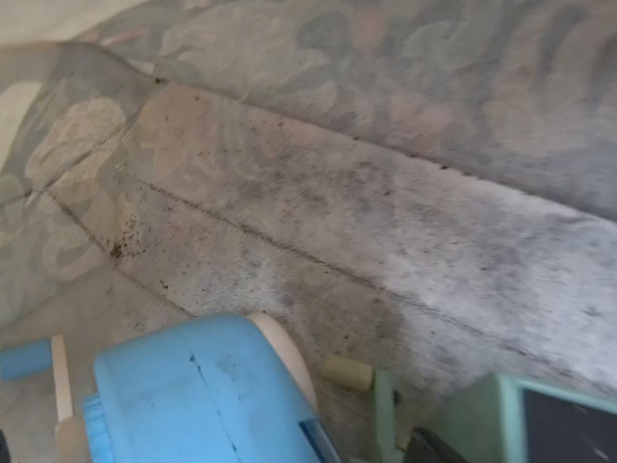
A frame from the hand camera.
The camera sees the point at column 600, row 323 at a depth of 16.2 cm.
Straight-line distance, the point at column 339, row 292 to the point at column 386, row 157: 5.5 cm.
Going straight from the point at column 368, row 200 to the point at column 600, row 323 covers 8.3 cm.
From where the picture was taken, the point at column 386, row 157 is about 16.8 cm away.
